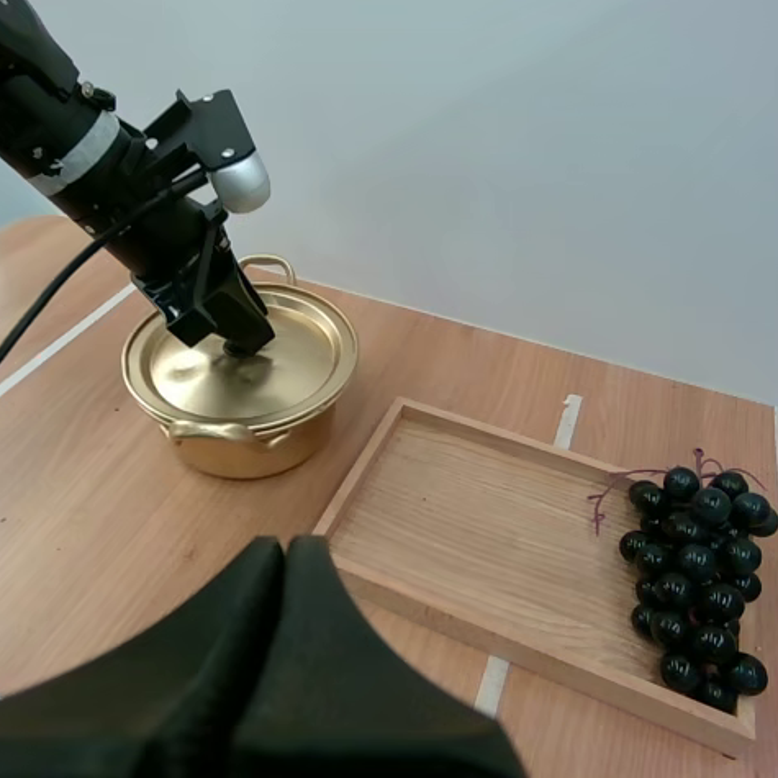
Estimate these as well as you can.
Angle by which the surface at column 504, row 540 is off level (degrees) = 0
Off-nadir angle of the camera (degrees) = 48
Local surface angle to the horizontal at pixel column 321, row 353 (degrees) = 7
